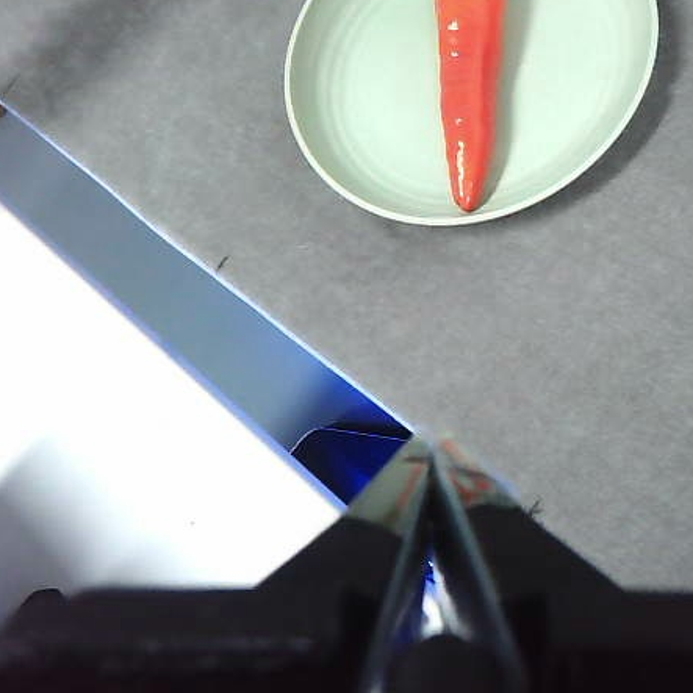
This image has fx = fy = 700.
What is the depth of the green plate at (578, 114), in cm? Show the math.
Actual size ≈ 19.2 cm
Edge pixels: (285, 83), (646, 83)
Apparent size = 646 - 285 = 361 px
Depth = focal length · actual size / apparent size = 700 · 19.2 / 361 = 37.2 cm
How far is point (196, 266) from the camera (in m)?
0.406
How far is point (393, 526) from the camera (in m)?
0.094
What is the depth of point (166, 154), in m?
0.429
